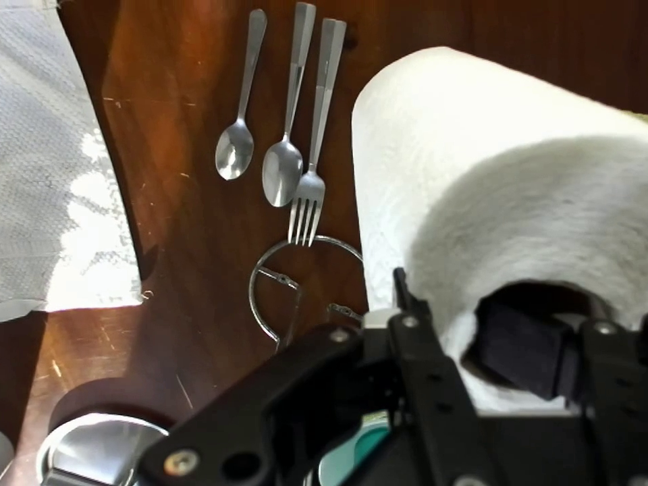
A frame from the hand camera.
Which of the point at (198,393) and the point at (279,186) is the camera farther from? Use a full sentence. Between the point at (279,186) and the point at (198,393), the one that lies farther from the camera is the point at (198,393).
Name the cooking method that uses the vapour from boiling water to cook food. Steaming
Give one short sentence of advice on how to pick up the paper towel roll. Grip it gently so the soft paper isn't crushed or torn.
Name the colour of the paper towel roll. White
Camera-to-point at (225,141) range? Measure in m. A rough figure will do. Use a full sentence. From the viewpoint of this photo, the point at (225,141) is 0.41 meters away.
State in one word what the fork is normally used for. Eating
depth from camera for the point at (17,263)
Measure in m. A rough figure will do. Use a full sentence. From the lens, the point at (17,263) is about 0.48 meters away.
